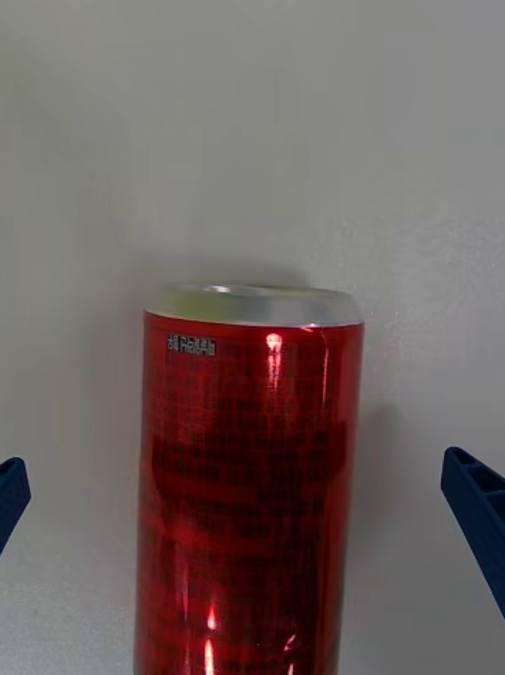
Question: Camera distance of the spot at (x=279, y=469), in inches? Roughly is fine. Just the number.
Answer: 5

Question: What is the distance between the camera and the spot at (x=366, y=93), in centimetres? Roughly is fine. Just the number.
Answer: 15

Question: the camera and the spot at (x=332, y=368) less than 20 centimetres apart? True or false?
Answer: true

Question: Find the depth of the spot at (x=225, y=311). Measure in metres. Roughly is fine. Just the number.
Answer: 0.12

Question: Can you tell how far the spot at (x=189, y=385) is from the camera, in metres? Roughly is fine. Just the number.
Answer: 0.12

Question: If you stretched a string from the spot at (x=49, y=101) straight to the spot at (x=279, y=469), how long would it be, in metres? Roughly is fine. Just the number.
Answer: 0.12

